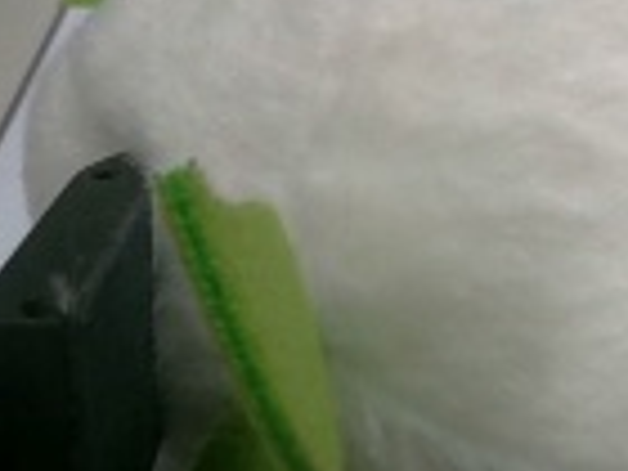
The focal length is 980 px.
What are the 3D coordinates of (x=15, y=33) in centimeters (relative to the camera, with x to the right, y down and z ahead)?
(-10.0, -6.8, 32.9)

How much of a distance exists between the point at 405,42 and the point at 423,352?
0.03 meters

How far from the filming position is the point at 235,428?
9.0 centimetres

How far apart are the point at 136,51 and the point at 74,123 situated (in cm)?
1.6

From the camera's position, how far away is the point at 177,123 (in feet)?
0.31

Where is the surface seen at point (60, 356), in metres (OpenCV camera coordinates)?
(-0.018, 0.008, 0.072)

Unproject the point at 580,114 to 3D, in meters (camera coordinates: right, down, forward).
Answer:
(0.022, -0.010, 0.080)

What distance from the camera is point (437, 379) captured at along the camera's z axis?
83mm

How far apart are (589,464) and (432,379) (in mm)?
15

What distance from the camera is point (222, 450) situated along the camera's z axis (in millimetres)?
89

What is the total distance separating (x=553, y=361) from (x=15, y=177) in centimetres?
28.2

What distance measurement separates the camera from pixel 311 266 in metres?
0.09

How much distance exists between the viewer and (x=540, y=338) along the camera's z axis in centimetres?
8.1

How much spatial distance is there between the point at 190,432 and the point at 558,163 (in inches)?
1.70

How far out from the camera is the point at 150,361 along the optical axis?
92 mm

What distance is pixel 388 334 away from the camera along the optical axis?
0.09 meters

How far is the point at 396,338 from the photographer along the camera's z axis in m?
0.08
